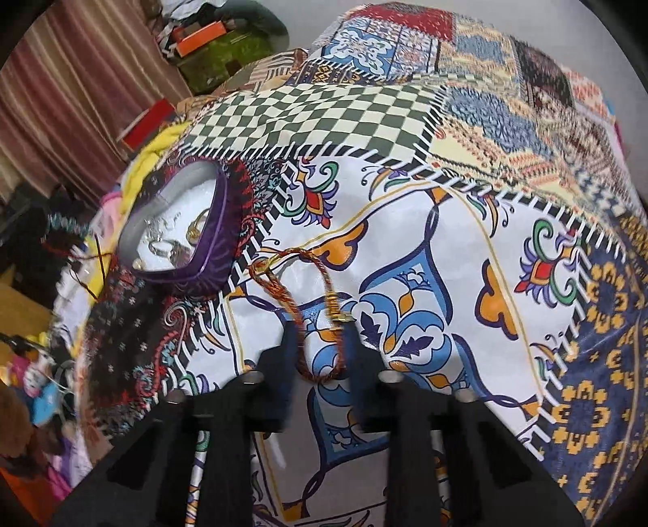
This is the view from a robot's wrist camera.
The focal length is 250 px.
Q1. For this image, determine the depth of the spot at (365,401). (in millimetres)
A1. 71 millimetres from the camera.

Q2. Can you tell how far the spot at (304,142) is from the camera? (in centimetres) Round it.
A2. I'd say 16 centimetres.

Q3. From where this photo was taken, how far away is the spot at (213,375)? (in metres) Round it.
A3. 0.12 metres or so.

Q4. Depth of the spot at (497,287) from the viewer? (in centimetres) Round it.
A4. Around 10 centimetres.

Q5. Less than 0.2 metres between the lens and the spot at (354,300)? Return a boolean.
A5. True

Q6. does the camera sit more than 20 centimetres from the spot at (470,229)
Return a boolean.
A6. False

